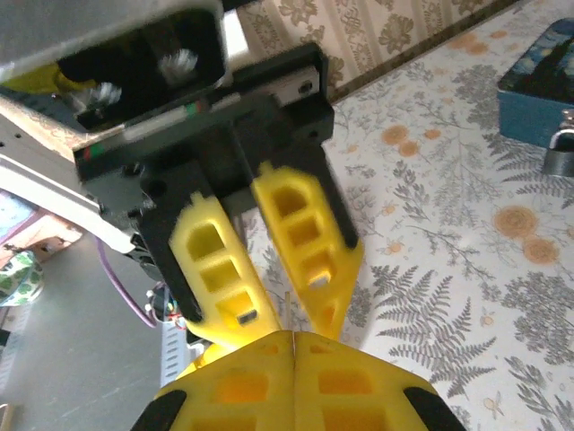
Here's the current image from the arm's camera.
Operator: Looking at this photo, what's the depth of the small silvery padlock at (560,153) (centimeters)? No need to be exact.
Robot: 37 centimeters.
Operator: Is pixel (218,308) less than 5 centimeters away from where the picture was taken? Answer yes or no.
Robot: No.
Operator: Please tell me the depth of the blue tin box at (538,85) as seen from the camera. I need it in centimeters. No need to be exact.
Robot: 37 centimeters.
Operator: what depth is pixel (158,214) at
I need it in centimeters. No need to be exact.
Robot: 11 centimeters.
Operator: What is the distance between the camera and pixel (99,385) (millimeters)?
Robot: 506 millimeters.
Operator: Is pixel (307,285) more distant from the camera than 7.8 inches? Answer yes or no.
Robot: No.
